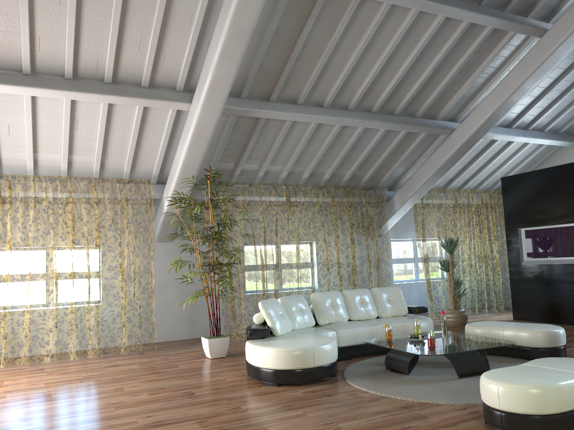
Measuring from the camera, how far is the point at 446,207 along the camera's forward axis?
54.5 feet

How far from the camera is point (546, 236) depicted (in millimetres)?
8334

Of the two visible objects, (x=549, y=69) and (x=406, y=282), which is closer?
(x=549, y=69)

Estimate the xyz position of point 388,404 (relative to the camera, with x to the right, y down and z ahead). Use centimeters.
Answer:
(84, 156, 409)

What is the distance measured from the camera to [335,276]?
13.7m

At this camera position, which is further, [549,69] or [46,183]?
[46,183]

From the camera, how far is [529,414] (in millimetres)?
3181

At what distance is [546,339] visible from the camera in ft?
17.6

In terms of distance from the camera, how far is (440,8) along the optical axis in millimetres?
5869

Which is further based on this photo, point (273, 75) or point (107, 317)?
point (107, 317)

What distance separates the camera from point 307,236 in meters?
12.8

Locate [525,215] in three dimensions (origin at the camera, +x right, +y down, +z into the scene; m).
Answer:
(4.20, 0.00, 8.75)

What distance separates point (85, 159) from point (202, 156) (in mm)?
1766

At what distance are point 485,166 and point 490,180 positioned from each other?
634 mm

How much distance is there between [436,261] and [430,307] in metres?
3.24

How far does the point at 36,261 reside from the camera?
13539 mm

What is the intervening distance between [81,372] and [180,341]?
225 centimetres

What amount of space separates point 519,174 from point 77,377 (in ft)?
25.3

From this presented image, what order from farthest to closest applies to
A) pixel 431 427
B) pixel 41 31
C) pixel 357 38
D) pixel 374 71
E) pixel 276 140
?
1. pixel 276 140
2. pixel 374 71
3. pixel 357 38
4. pixel 41 31
5. pixel 431 427

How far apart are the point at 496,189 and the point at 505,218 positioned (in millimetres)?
2111

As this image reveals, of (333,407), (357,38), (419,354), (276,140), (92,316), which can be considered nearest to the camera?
(333,407)

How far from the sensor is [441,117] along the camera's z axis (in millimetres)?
8095

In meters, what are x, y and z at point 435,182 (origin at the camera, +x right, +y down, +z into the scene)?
(2.65, -0.58, 8.87)
